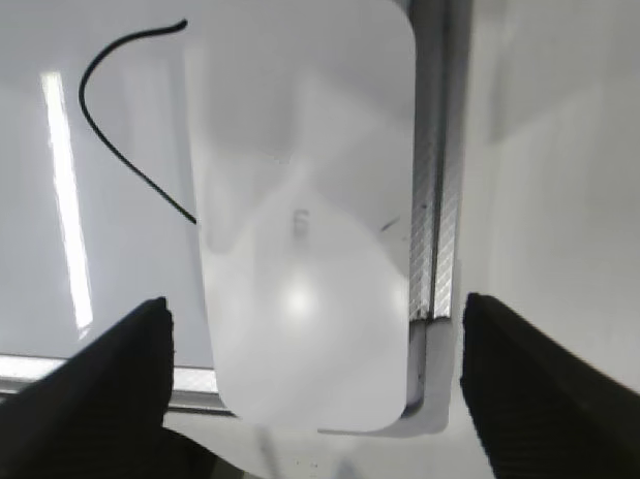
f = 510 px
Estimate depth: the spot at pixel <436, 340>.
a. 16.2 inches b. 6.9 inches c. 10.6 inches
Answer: b
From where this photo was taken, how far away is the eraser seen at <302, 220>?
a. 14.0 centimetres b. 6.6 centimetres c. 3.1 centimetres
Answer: a
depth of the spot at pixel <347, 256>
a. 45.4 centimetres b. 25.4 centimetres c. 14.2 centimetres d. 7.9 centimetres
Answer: c
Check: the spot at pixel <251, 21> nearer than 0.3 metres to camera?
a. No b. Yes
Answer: b
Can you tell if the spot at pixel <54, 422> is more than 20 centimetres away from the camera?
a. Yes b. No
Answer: b
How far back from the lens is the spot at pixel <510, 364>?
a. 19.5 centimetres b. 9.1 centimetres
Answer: b
